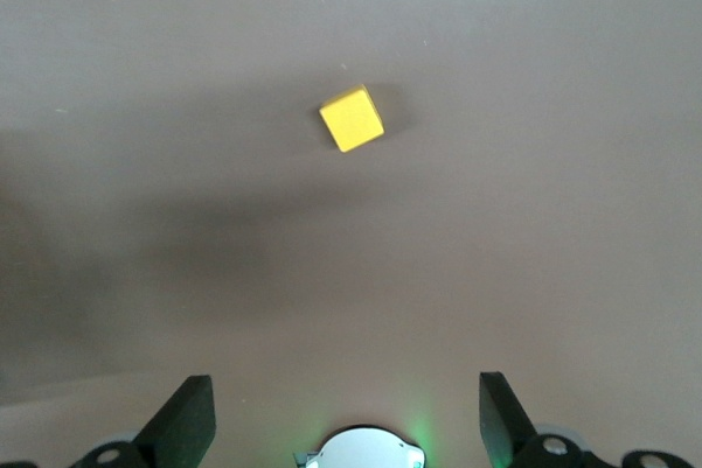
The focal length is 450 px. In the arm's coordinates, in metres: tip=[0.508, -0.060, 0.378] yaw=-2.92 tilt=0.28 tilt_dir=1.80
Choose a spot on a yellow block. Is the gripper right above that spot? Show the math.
Yellow block: pixel (352, 118)
Going straight down, the gripper lands at: (362, 139)
Gap right in the image ≈ -0.010 m
Gap up in the image ≈ 0.032 m
Image right, in the arm's axes = (cos(yaw), sin(yaw)) = (cos(-2.92), sin(-2.92)) = (-0.976, -0.220)
Image up, in the arm's axes = (-sin(yaw), cos(yaw)) = (0.220, -0.976)
Move = gap right × image right + gap up × image up = -0.010 × (-0.976, -0.220) + 0.032 × (0.220, -0.976) = (0.017, -0.029) m
New position = tip + move = (0.508, -0.060) + (0.017, -0.029) = (0.525, -0.089) m
Length of the move = √(0.017² + (-0.029)²) = 0.034 m
Lined up (within 0.02 m)? 0.034 ≥ 0.02, so no
